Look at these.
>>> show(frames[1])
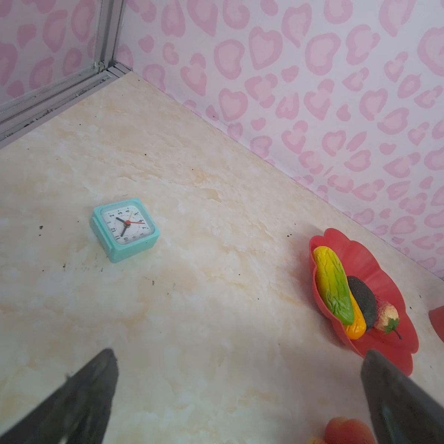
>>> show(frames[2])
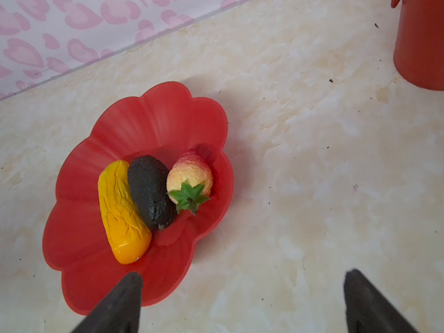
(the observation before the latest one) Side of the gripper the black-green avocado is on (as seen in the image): right
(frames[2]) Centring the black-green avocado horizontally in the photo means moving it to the right.
